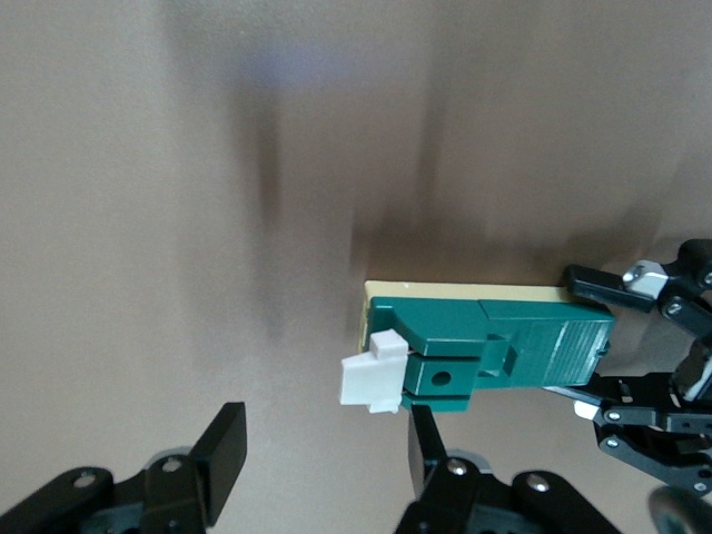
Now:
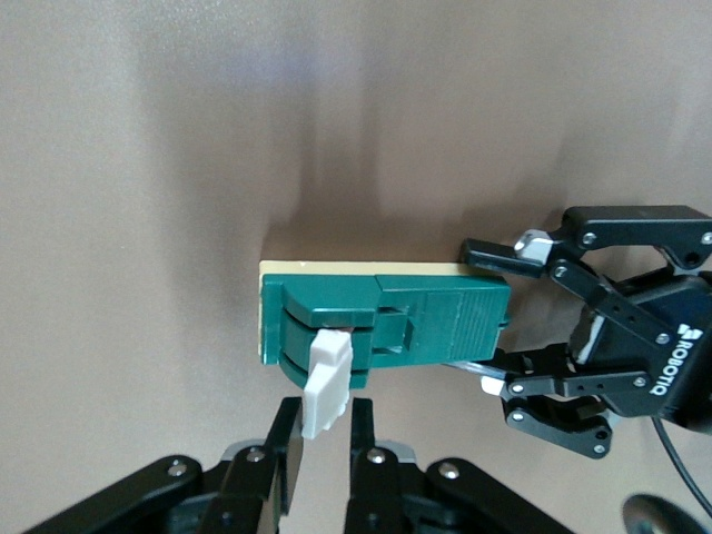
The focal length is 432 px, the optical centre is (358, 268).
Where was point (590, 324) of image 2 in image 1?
[703, 362]
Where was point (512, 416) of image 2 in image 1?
[606, 442]
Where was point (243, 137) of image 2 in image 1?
[359, 165]
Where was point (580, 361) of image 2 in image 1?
[687, 397]
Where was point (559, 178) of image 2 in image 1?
[673, 205]
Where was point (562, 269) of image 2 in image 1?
[676, 307]
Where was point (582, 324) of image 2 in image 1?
[692, 359]
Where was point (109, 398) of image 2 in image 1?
[217, 399]
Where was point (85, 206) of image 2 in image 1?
[210, 228]
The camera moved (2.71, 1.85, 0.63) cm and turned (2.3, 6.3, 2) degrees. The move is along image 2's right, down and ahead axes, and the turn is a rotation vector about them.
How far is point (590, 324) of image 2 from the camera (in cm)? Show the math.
In image 1: (703, 362)
Lens distortion: small
Without the rotation = (703, 362) rotated by (-2.3, -6.3, -2) degrees = (637, 362)
Disparity in x = 637 - 590 = 47 px
Pixels from centre = 637 - 358 = 279 px
Depth = (focal length * move right - pixels from centre * move ahead) / disparity = (432 * 2.71 - 279 * 0.63) / 47 = (1170.72 - 175.77) / 47 = 994.95 / 47 = 21.2 cm
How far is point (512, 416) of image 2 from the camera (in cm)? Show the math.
In image 1: (606, 442)
Lens distortion: small
Without the rotation = (606, 442) rotated by (-2.3, -6.3, -2) degrees = (556, 445)
Disparity in x = 556 - 512 = 44 px
Pixels from centre = 556 - 358 = 198 px
Depth = (focal length * move right - pixels from centre * move ahead) / disparity = (432 * 2.71 - 198 * 0.63) / 44 = (1170.72 - 124.74) / 44 = 1045.98 / 44 = 23.8 cm
